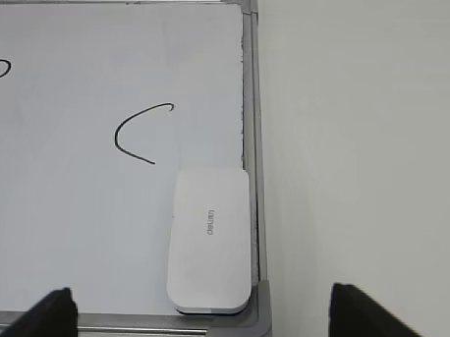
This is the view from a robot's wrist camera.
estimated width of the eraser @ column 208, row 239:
6.3 centimetres
